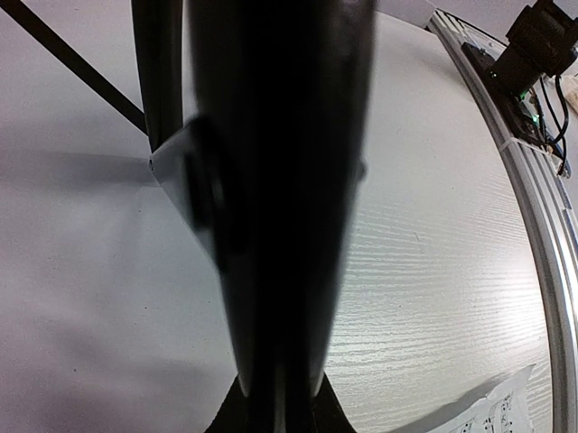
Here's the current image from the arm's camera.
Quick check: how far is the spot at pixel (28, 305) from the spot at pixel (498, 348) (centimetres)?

30.8 cm

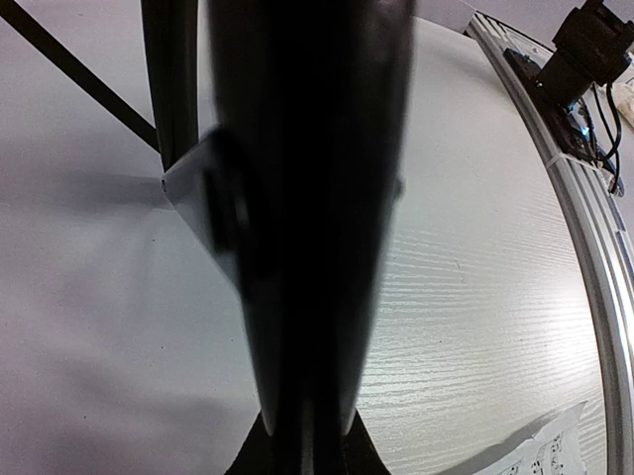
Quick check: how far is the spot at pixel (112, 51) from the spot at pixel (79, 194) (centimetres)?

15.4 cm

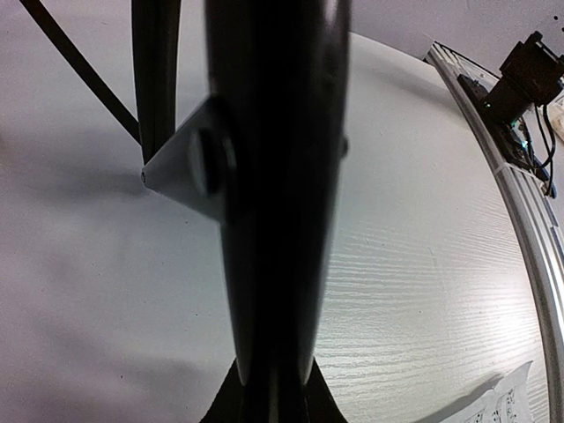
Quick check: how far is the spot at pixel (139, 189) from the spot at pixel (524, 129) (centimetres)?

53.8 cm

